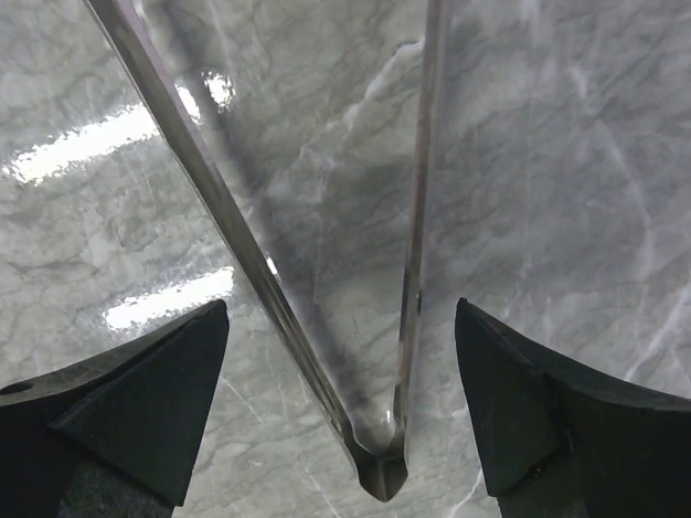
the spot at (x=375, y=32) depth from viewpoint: 13.3 cm
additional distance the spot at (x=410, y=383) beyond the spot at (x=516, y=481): 9.1 cm
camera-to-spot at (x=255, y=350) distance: 17.6 cm
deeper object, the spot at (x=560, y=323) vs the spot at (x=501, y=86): the spot at (x=560, y=323)
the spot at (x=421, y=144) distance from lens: 14.5 cm
